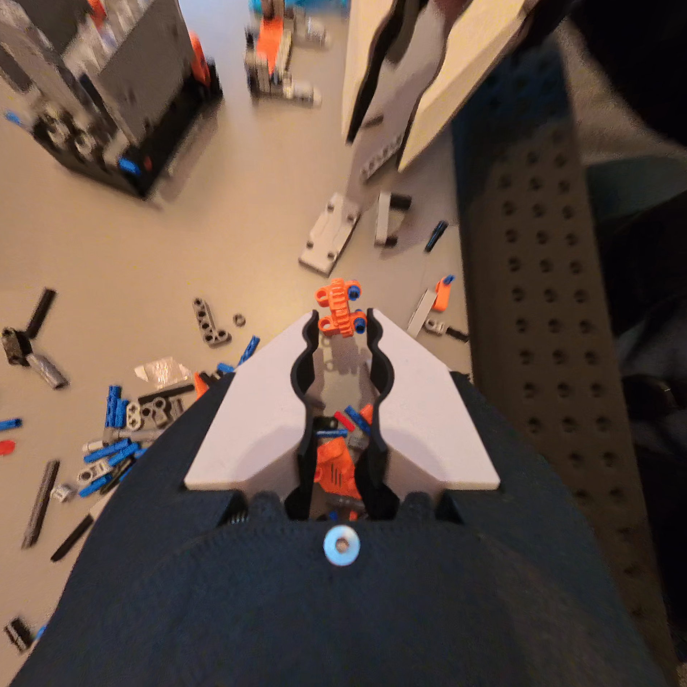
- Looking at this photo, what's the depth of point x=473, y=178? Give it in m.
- 0.216 m
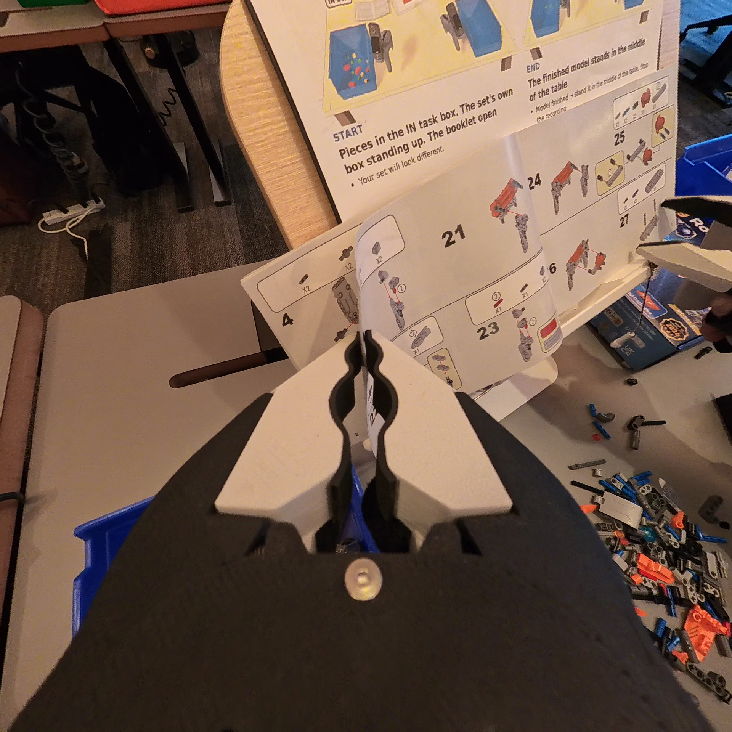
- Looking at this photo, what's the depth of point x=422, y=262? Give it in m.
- 0.161 m
